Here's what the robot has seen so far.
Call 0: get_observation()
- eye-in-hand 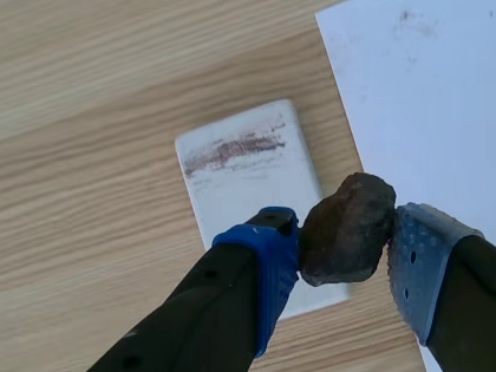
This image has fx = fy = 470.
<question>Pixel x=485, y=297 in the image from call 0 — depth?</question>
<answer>87 mm</answer>
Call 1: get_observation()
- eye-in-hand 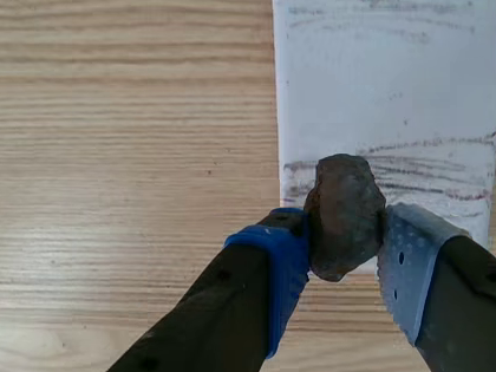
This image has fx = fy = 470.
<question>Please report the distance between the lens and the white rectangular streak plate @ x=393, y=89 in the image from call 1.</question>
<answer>120 mm</answer>
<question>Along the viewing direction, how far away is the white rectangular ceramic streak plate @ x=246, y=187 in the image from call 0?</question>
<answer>222 mm</answer>
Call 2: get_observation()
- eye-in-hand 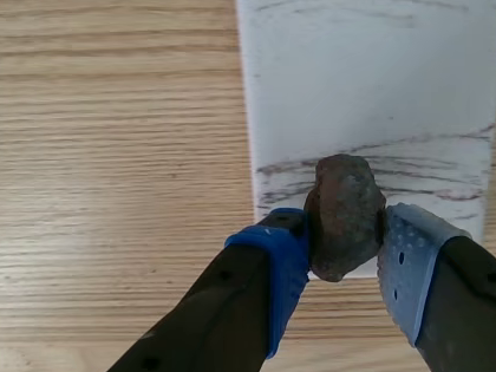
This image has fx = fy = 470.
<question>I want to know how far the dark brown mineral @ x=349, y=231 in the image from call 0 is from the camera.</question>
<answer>124 mm</answer>
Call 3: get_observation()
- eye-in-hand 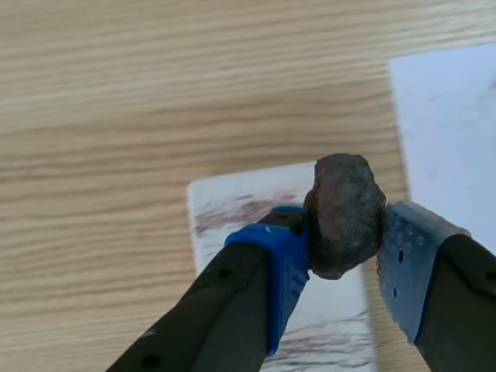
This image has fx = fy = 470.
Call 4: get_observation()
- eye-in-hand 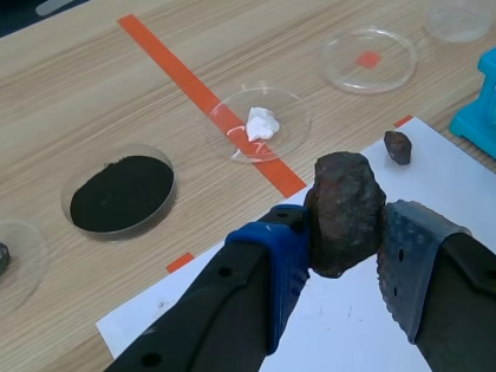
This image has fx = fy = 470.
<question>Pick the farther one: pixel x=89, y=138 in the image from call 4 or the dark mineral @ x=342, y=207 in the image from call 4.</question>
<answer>Pixel x=89, y=138 in the image from call 4</answer>
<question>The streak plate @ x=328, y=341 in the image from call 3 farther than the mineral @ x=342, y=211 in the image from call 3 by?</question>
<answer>35 mm</answer>
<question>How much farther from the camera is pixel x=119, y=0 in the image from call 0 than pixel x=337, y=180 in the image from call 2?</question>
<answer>144 mm</answer>
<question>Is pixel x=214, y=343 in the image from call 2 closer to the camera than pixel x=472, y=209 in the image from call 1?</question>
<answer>Yep</answer>
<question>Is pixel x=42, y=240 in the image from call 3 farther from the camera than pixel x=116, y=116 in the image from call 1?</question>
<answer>Yep</answer>
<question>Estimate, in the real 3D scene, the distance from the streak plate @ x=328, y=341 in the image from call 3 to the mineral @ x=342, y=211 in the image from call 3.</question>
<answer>60 mm</answer>
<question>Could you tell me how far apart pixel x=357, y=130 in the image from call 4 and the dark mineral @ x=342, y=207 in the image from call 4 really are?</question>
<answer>273 mm</answer>
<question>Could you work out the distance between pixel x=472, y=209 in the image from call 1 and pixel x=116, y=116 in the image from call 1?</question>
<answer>109 mm</answer>
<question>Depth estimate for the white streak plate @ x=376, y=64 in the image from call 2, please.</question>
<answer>105 mm</answer>
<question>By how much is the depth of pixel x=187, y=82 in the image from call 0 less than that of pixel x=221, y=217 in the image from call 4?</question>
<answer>97 mm</answer>
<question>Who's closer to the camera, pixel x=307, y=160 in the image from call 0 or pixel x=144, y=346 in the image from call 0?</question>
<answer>Pixel x=144, y=346 in the image from call 0</answer>
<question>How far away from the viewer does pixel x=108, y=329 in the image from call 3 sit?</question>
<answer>186 mm</answer>
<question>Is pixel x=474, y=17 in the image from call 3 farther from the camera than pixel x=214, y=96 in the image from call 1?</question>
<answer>Yep</answer>
